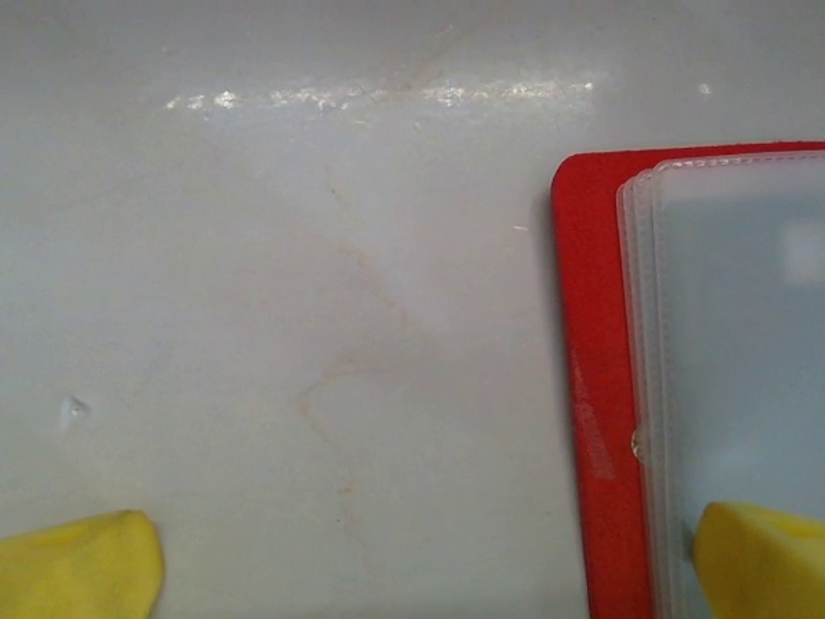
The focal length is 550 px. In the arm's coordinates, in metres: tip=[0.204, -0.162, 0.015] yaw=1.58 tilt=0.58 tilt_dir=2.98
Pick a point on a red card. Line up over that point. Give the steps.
Red card: at (588, 180)
Going straight down, the gripper lands at: (419, 527)
Error right in the image ≈ 0.032 m
Error up in the image ≈ 0.063 m
Image right, in the arm's axes = (cos(yaw), sin(yaw)) = (cos(1.58), sin(1.58)) = (-0.009, 1.000)
Image up, in the arm's axes = (-sin(yaw), cos(yaw)) = (-1.000, -0.009)
Move = error right × image right + error up × image up = 0.032 × (-0.009, 1.000) + 0.063 × (-1.000, -0.009) = (-0.063, 0.031) m
Goal = tip + move = (0.204, -0.162) + (-0.063, 0.031) = (0.141, -0.131) m
Length of the move = √((-0.063)² + 0.031²) = 0.070 m
Lined up before the move (within 0.02 m)? 0.070 ≥ 0.02, so no
